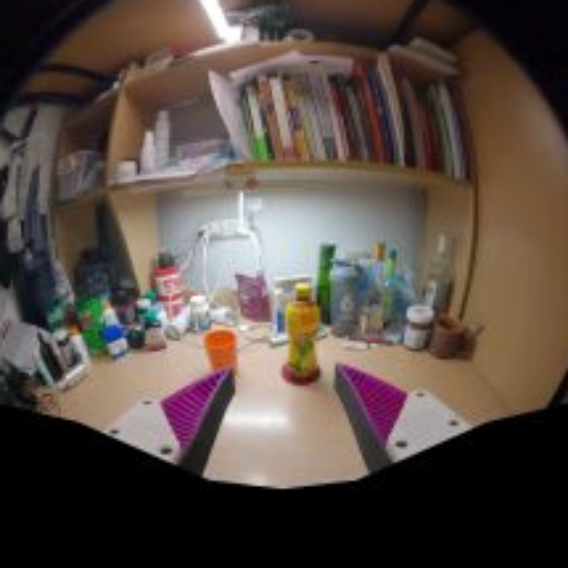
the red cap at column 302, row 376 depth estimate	47.9cm
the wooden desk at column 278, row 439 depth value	33.4cm
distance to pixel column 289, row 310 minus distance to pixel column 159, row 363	-8.2cm
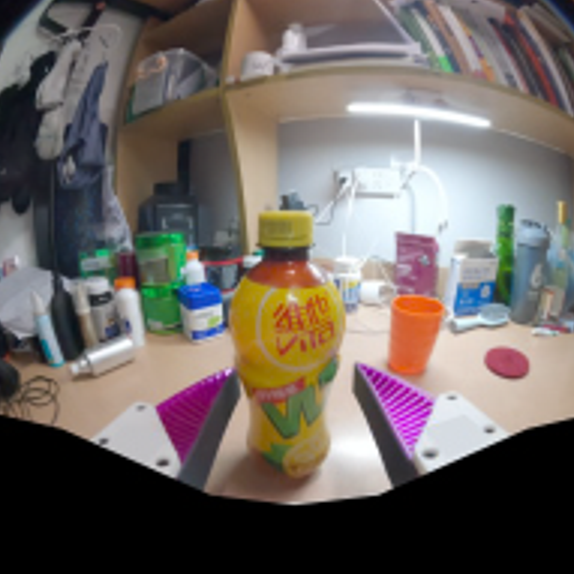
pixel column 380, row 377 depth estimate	12.5cm
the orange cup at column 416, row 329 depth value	29.1cm
